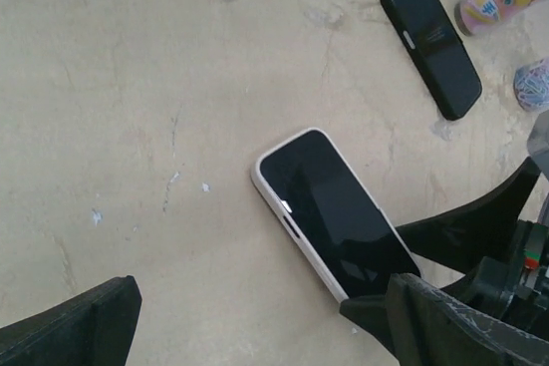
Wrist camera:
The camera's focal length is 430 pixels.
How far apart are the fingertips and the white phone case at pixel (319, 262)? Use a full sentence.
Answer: Measured from the fingertips, the white phone case at pixel (319, 262) is 15.9 centimeters away.
